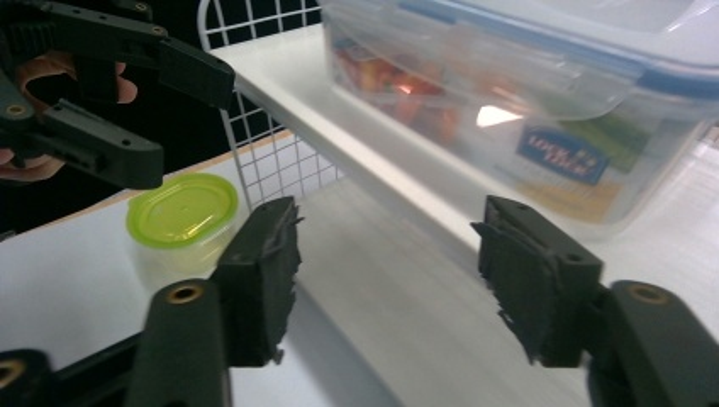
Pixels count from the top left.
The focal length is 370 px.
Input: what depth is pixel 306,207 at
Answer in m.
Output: 0.423 meters from the camera.
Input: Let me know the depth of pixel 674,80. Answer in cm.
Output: Roughly 9.6 centimeters.
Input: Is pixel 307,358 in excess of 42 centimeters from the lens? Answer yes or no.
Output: No
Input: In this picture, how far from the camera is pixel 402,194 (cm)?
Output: Looks like 15.7 centimeters.
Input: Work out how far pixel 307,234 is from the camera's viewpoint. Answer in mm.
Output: Approximately 391 millimeters.
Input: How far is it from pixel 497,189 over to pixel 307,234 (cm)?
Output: ~26.4 centimeters
